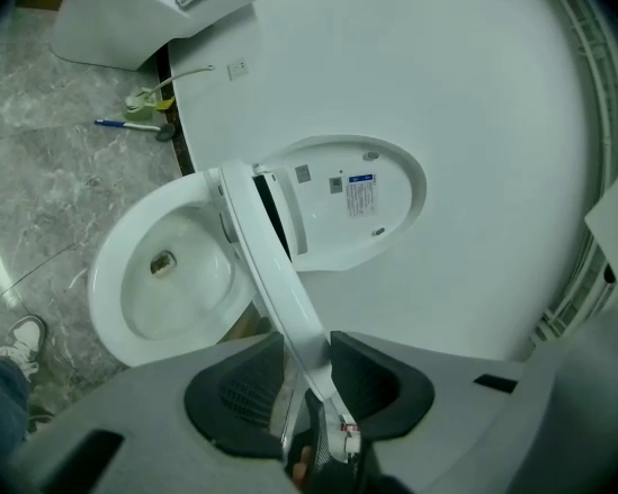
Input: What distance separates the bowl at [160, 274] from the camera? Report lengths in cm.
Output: 42.9 cm
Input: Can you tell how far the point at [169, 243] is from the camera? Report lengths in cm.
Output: 44.4 cm
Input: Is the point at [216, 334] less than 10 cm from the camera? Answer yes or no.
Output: no
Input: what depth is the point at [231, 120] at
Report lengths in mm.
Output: 551 mm
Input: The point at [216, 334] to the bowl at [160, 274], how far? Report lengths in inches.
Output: 12.1 in
